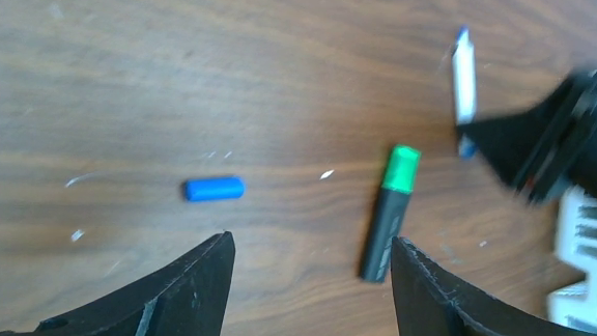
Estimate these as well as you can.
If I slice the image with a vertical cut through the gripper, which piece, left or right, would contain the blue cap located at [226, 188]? Left.
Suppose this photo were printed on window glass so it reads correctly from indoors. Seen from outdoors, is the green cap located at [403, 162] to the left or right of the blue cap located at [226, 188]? Left.
